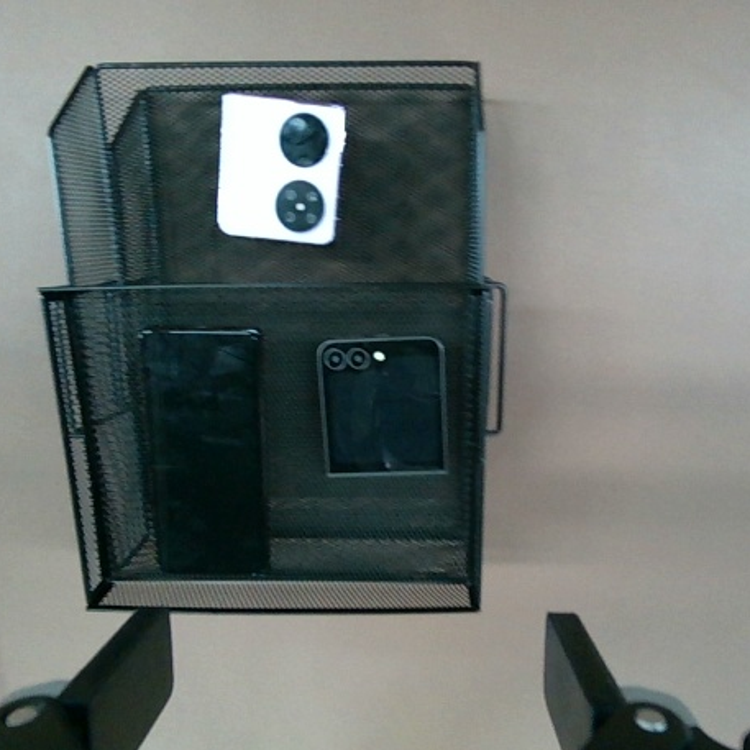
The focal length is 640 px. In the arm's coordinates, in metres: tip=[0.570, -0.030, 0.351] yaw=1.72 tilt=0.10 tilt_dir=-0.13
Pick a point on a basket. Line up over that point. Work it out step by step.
Basket: at (271, 68)
Spot straight below the gripper: (393, 422)
Gap right in the picture ≈ -0.087 m
Gap up in the picture ≈ 0.227 m
Picture right, in the arm's axes = (cos(yaw), sin(yaw)) = (cos(1.72), sin(1.72)) = (-0.149, 0.989)
Picture up, in the arm's axes = (-sin(yaw), cos(yaw)) = (-0.989, -0.149)
Move = gap right × picture right + gap up × picture up = -0.087 × (-0.149, 0.989) + 0.227 × (-0.989, -0.149) = (-0.212, -0.120) m
Target = tip + move = (0.570, -0.030) + (-0.212, -0.120) = (0.358, -0.150) m
Distance to move = √((-0.212)² + (-0.120)²) = 0.244 m
Already lined up (within 0.02 m)? 0.244 ≥ 0.02, so no
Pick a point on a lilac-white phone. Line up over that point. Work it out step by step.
Lilac-white phone: at (281, 168)
Spot straight below the gripper: (393, 422)
Gap right in the picture ≈ -0.070 m
Gap up in the picture ≈ 0.150 m
Picture right, in the arm's axes = (cos(yaw), sin(yaw)) = (cos(1.72), sin(1.72)) = (-0.149, 0.989)
Picture up, in the arm's axes = (-sin(yaw), cos(yaw)) = (-0.989, -0.149)
Move = gap right × picture right + gap up × picture up = -0.070 × (-0.149, 0.989) + 0.150 × (-0.989, -0.149) = (-0.138, -0.092) m
Target = tip + move = (0.570, -0.030) + (-0.138, -0.092) = (0.432, -0.122) m
Distance to move = √((-0.138)² + (-0.092)²) = 0.166 m
Already lined up (within 0.02 m)? 0.166 ≥ 0.02, so no
